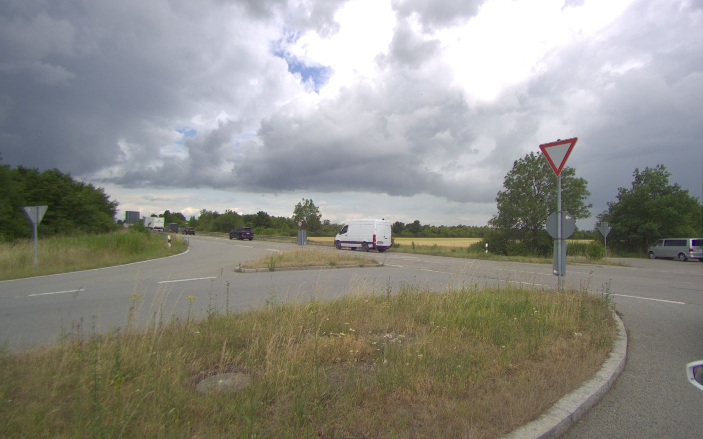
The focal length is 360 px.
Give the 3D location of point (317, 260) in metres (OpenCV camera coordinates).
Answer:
(-1.37, 1.37, 13.57)

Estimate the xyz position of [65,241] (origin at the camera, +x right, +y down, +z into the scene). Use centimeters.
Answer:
(-1402, 89, 1750)

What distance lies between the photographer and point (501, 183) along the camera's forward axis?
3124 cm

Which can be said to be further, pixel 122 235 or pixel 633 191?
pixel 633 191

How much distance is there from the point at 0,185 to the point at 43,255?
13.6 metres

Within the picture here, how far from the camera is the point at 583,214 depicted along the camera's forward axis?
28966mm

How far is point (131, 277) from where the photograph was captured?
1007cm

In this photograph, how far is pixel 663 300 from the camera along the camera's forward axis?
7824 mm

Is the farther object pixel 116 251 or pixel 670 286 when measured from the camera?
pixel 116 251

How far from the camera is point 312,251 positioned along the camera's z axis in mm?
15528

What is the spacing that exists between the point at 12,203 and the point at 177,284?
24311 mm

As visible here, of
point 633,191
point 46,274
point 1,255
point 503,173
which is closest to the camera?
point 46,274

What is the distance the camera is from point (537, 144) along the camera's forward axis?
318 inches

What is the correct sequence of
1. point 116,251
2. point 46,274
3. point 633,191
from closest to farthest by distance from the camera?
point 46,274
point 116,251
point 633,191

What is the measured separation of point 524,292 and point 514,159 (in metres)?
27.6

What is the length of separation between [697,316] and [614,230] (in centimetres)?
3710

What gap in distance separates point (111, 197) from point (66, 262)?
24.8m

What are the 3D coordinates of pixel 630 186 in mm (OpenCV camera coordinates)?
(28172, -3462, 36780)

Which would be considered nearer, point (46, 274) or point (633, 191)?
point (46, 274)

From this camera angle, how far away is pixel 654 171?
125ft

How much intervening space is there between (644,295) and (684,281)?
553cm

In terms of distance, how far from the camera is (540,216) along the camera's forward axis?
2751 centimetres

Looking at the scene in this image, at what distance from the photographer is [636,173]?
123 feet
